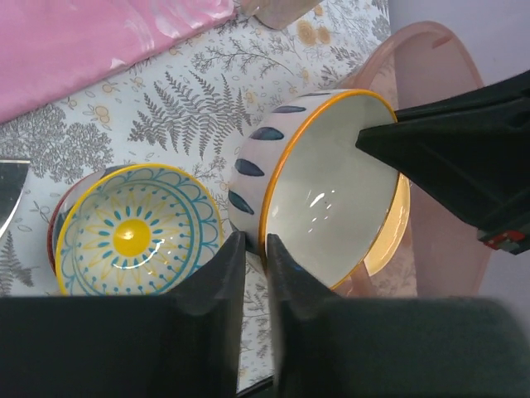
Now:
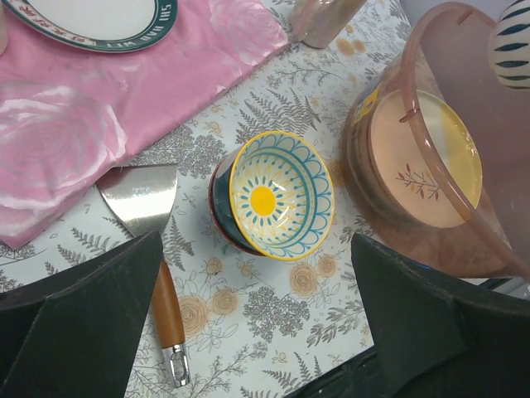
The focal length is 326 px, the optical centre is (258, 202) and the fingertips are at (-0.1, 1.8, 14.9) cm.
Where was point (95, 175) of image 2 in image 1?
out of view
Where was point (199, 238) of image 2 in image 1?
[45, 263]
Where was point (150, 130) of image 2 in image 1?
out of view
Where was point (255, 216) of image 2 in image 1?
[116, 257]
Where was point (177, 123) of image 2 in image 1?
[39, 103]
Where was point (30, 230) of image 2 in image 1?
out of view
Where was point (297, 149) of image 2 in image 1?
[185, 186]
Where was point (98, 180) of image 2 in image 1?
out of view
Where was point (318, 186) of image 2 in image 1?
[206, 232]
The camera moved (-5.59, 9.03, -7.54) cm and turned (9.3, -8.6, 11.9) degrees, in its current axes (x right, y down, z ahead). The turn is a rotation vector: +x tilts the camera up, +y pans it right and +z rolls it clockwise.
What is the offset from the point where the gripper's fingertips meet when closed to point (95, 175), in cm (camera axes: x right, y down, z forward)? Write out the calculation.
Same point in image 1: out of view, so can't triangulate
Depth ≈ 30.3 cm
Right of the camera ≈ -15.3 cm
Down from the camera ≈ -2.5 cm
From the fingertips = (right, down, depth) - fingertips = (-15.3, -2.5, 30.3) - (-0.1, 1.8, 14.9) = (-15.2, -4.3, 15.4) cm
Between the fingers? no
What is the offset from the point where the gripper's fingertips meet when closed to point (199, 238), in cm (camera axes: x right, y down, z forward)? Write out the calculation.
Same point in image 1: (45, 263)
Lens distortion: small
With the camera's turn undone = (45, 263) rotated by (-9.3, 8.6, -11.9) degrees = (121, 350)
Parallax in y = 350 - 238 = 112 px
Pixels from centre = 350 - 202 = 148 px
Depth = (focal length × move down - pixels from centre × move ahead) / parallax = (326 × 9.03 - 148 × (-7.54)) / 112 = (2943.78 - (-1115.92)) / 112 = 4059.7 / 112 = 36.2 cm
Right of the camera = (x - centre x) × depth / focal length = (199 - 258) × 36.2 / 326 = -6.6 cm
Down from the camera = (y - centre y) × depth / focal length = (238 - 202) × 36.2 / 326 = 4.0 cm
From the fingertips = (right, down, depth) - fingertips = (-6.6, 4.0, 36.2) - (-0.1, 1.8, 14.9) = (-6.5, 2.2, 21.3) cm
Between the fingers? no
